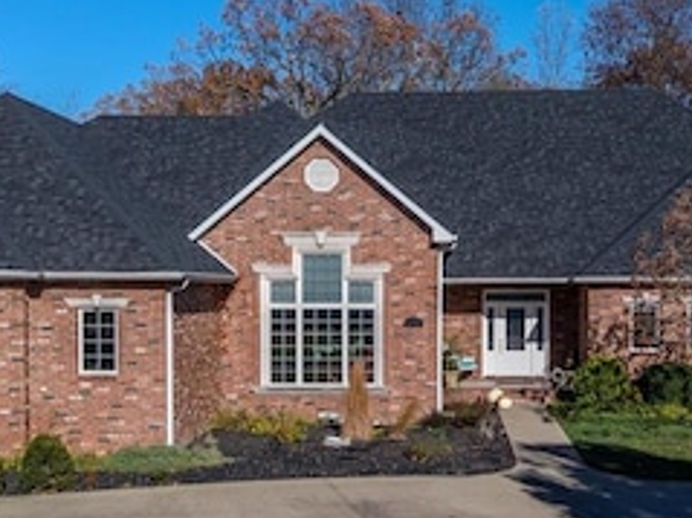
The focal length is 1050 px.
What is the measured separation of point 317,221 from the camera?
2154 centimetres

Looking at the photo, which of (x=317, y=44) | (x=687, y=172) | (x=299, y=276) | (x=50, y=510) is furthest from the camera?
(x=317, y=44)

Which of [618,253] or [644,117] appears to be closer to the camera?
[618,253]

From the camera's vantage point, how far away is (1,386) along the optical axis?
59.2ft

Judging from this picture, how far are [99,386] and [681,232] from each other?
12.9 metres

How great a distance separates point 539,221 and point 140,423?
1213 cm

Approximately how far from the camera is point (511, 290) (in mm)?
25263

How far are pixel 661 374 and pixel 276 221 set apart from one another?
29.7ft

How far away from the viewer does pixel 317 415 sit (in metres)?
21.2

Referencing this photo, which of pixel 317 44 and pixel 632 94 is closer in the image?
pixel 632 94

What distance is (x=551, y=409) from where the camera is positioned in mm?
22877

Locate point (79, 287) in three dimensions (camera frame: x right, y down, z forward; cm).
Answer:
(-460, 52, 1832)

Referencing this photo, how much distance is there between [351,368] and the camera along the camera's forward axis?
68.4 feet

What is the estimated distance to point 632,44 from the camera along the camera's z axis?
2101 inches

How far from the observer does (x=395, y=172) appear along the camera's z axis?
28.3m

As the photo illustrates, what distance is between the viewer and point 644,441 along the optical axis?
1877cm

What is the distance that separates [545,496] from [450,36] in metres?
40.3

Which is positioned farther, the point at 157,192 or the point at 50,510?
the point at 157,192

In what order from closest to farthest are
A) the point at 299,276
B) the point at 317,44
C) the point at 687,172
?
the point at 299,276 → the point at 687,172 → the point at 317,44

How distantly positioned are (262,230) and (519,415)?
6.77 metres

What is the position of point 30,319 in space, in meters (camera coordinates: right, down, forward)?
(-5.42, 1.06, 18.17)

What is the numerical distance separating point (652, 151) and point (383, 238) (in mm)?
10103

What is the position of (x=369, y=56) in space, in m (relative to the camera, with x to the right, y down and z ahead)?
(1.12, -9.34, 49.27)
